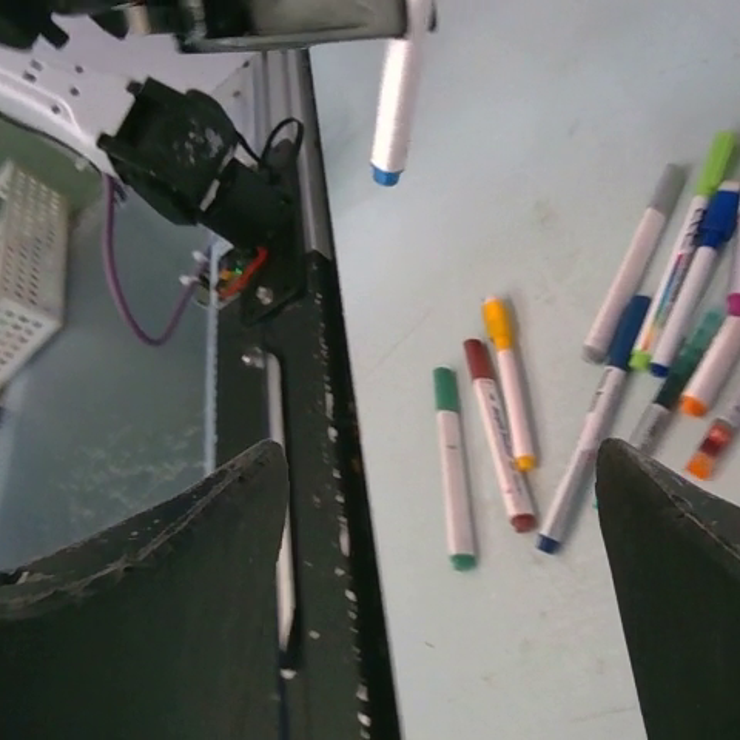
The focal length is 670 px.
The off-center distance of the green cap located at (717, 165) from the gripper centerline is fifteen centimetres right.
Measured along the approach axis, the fingertips are short of the green cap located at (717, 165) by twenty-three centimetres.
To be level with the blue-capped pen located at (722, 211), the gripper must still advance twenty centimetres.
The arm's lateral step to align the jaws with the blue-capped pen located at (722, 211) is fourteen centimetres right.
